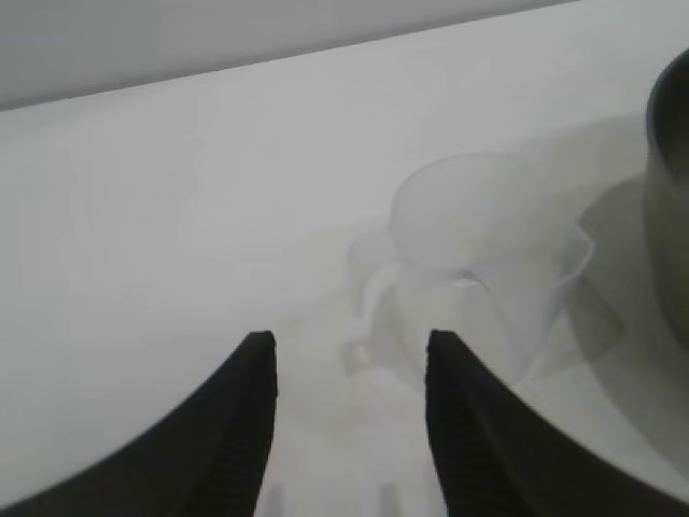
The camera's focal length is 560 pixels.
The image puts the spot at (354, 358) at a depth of 9.6 inches.
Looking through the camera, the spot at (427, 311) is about 10.2 inches away.
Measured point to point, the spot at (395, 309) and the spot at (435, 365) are 5.9 inches apart.
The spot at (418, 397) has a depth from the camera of 9.0 inches.
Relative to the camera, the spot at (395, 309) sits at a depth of 10.3 inches.
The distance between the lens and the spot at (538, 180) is 12.5 inches.
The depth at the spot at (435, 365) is 4.3 inches.
